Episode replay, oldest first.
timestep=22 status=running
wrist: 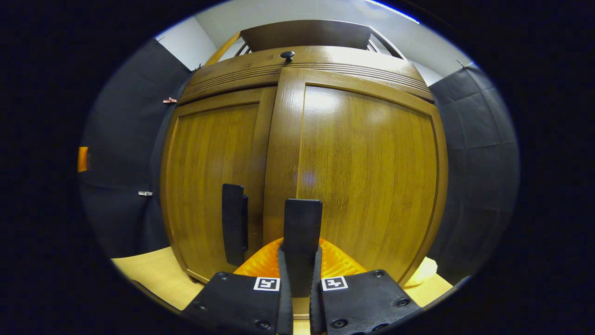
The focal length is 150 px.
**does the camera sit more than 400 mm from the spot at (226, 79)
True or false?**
False

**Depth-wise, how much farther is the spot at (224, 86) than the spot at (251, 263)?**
129 mm

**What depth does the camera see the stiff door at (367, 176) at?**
157 mm

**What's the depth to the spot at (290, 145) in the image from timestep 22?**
160 mm

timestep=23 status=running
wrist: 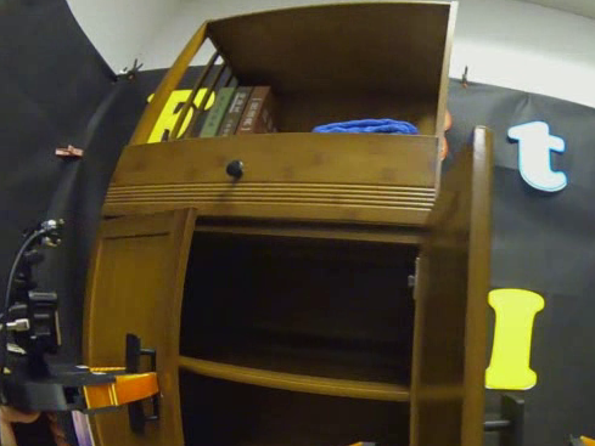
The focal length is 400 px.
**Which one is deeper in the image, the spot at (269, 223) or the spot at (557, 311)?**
The spot at (557, 311)

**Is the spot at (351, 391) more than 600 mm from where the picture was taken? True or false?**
False

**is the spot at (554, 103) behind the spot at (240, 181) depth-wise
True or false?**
True

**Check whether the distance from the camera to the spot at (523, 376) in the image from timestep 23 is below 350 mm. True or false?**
False

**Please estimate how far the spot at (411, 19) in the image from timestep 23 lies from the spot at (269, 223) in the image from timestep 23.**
580 mm

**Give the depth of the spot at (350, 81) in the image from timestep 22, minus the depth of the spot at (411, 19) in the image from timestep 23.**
-551 mm

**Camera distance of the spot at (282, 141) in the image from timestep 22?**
161 mm

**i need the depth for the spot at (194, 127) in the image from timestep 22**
217 mm

